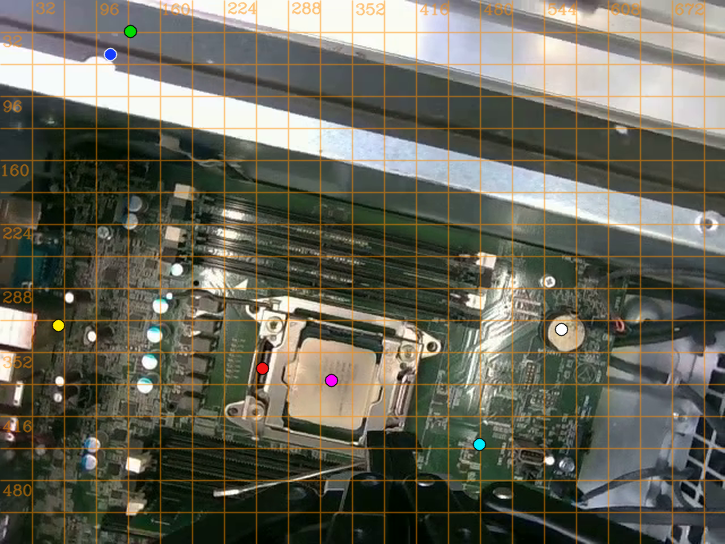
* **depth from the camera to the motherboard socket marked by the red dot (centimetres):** 23.2
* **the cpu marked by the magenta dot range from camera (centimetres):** 23.0
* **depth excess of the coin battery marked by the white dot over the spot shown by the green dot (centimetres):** 15.7
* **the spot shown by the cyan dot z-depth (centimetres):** 24.4
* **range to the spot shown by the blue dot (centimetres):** 8.0
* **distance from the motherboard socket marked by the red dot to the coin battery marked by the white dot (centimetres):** 15.8
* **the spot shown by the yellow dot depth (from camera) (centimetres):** 22.1
